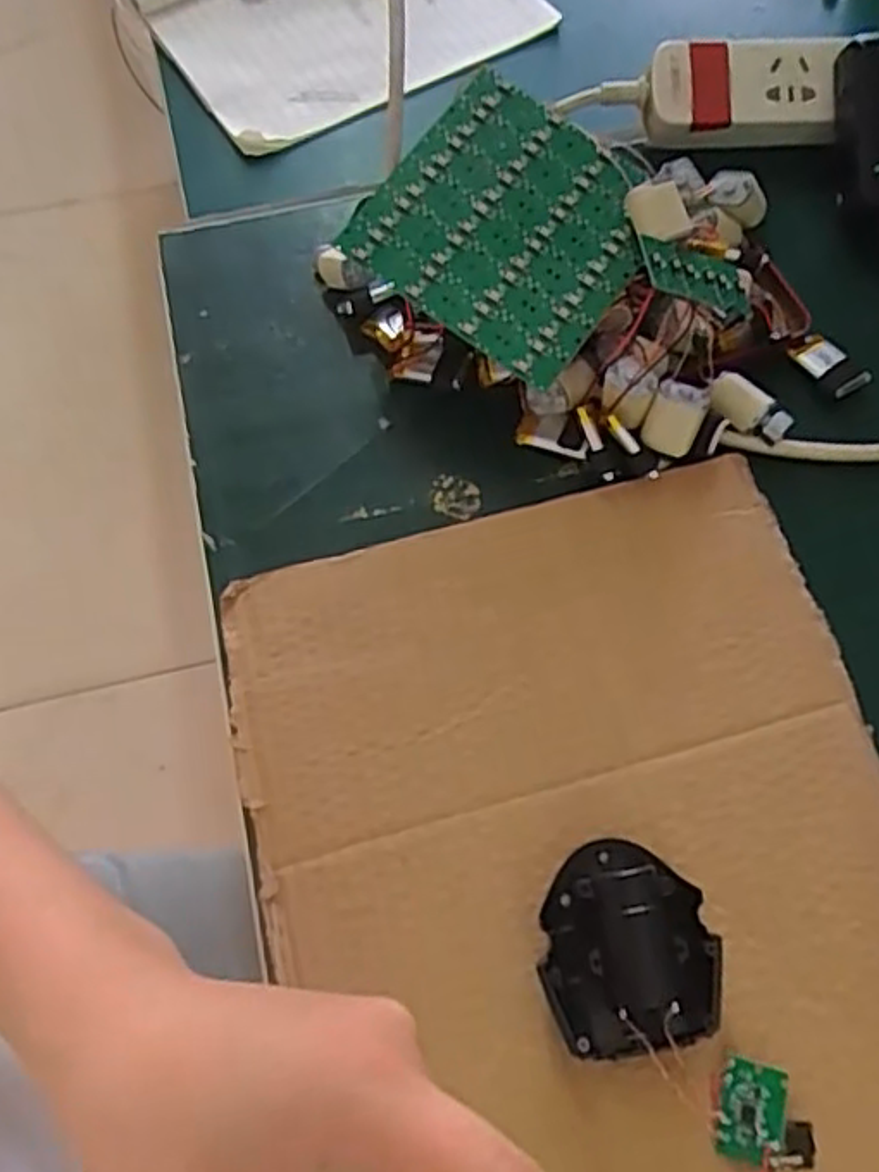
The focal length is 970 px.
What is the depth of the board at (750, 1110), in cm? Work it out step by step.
Opposite edges: (750, 1058), (750, 1166)
Actual span ≈ 3.2 cm
Apparent span = 1166 - 1058 = 108 px
Depth = focal length × actual span / apparent span = 970 × 3.2 / 108 = 28.7 cm
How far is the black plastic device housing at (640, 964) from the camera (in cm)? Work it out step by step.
Opposite edges: (618, 839), (618, 1061)
Actual span ≈ 6.8 cm
Apparent span = 1061 - 839 = 222 px
Depth = focal length × actual span / apparent span = 970 × 6.8 / 222 = 29.7 cm
